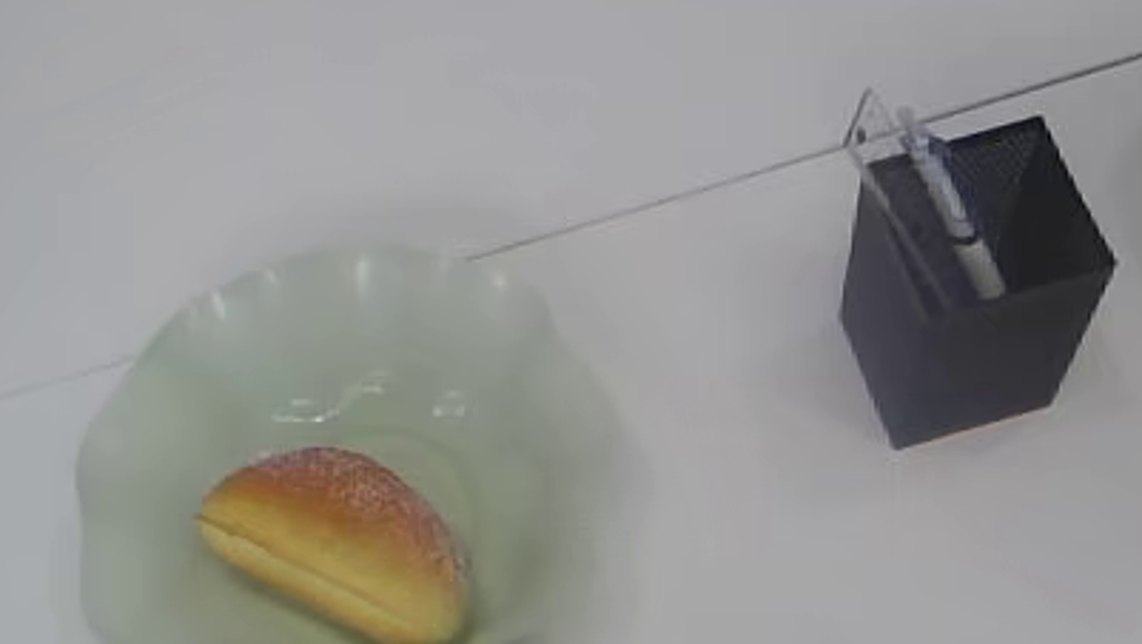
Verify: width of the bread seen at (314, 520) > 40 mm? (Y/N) Y
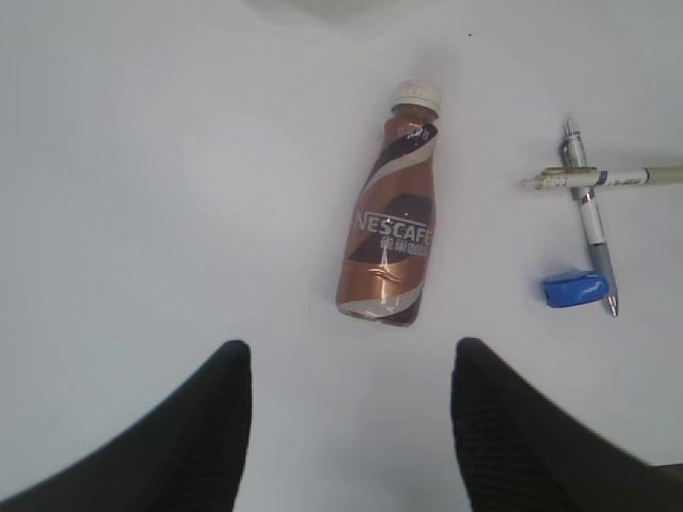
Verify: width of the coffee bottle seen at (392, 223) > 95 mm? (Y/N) N
